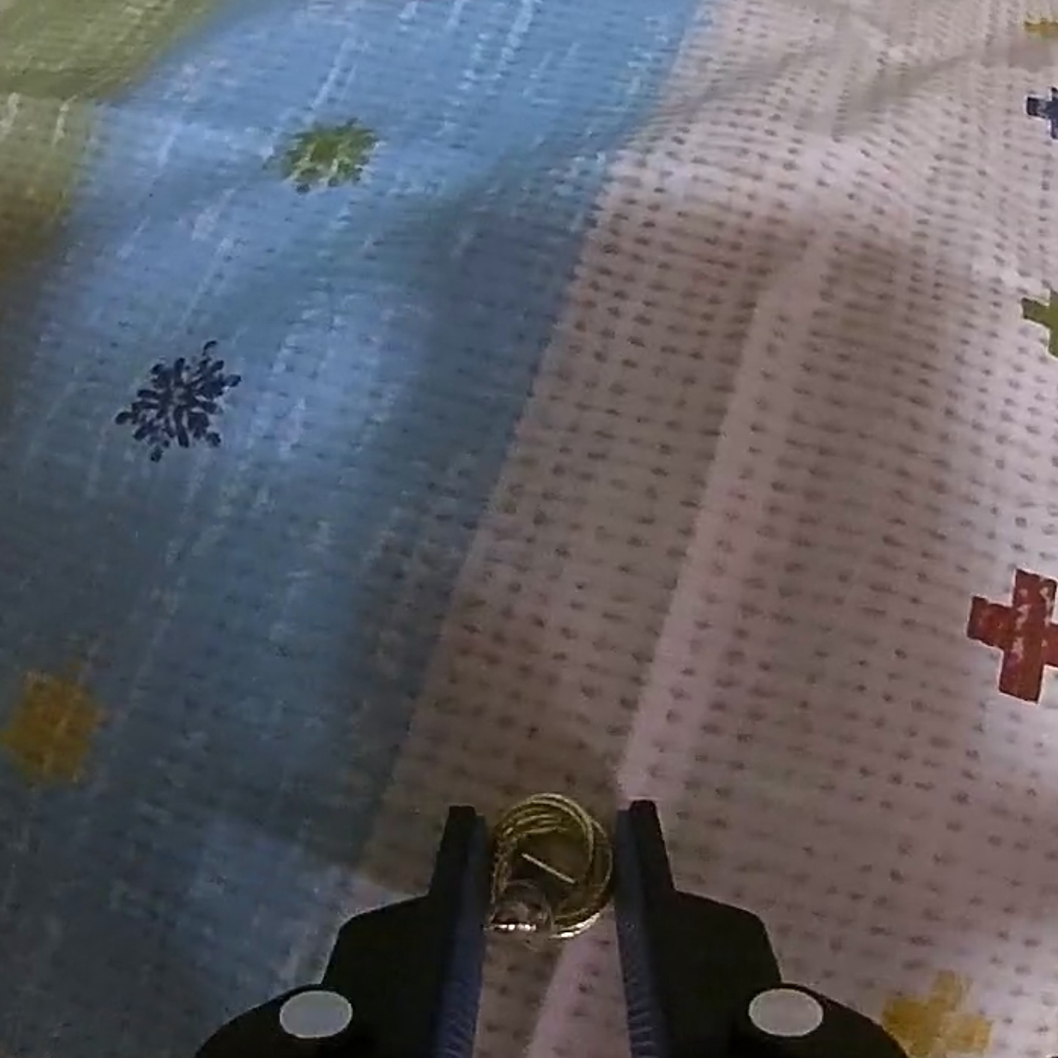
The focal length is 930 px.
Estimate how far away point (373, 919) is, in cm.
9.3
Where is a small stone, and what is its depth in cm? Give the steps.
Position in the image: (548, 861)
Edge pixels: (549, 940), (551, 793)
Apparent span = √((551 - 549)² + (940 - 793)²) = 147 px
Physical span ≈ 2.0 cm
Distance from the camera = focal length × physical span / apparent span = 930 × 2.0 / 147 = 12.7 cm
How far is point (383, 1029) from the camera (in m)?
0.078
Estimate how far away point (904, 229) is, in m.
0.147
